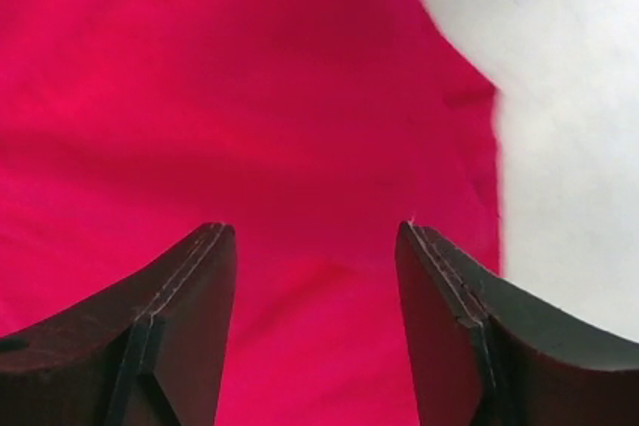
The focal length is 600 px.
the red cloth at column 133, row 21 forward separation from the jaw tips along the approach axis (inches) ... 3.6
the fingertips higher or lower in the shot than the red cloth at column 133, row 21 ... lower
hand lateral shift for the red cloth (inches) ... left: 2.5
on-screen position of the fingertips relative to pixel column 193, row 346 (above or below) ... above
